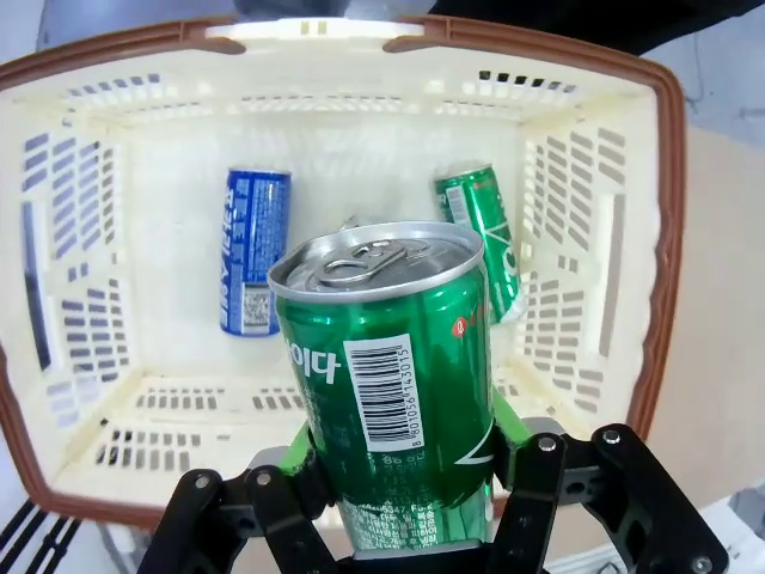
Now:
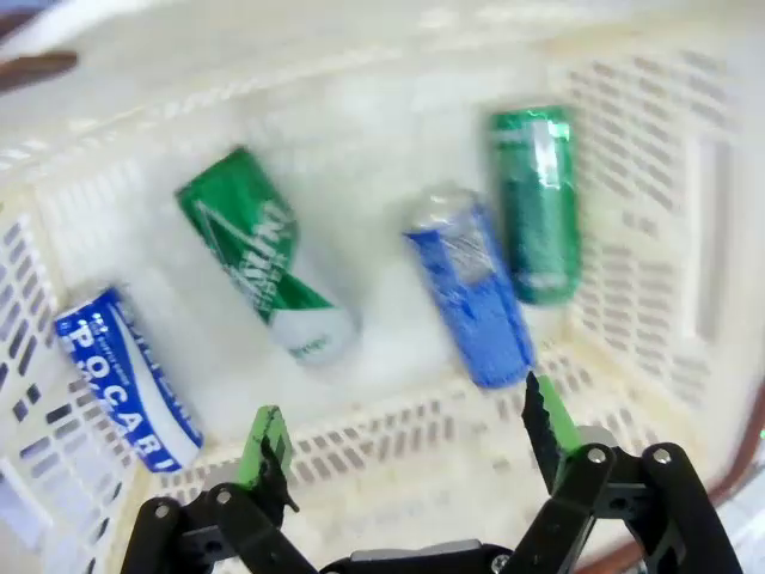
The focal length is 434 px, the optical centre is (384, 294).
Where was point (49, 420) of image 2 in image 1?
[88, 293]
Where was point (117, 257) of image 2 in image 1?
[179, 200]
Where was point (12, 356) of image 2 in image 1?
[82, 234]
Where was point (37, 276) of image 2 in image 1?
[113, 193]
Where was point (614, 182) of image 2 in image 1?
[556, 231]
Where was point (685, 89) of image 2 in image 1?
[605, 158]
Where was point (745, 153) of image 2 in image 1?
[634, 202]
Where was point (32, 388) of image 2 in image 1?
[85, 264]
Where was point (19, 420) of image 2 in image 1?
[69, 280]
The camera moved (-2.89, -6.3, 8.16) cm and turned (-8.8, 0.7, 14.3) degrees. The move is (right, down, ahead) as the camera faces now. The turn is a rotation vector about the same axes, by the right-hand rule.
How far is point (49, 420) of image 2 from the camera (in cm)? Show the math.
Same point in image 1: (88, 293)
Lens distortion: too large to triangulate
Estimated depth ≈ 20.2 cm
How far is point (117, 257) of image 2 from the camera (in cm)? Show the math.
Same point in image 1: (179, 200)
Lens distortion: too large to triangulate
Estimated depth ≈ 25.5 cm
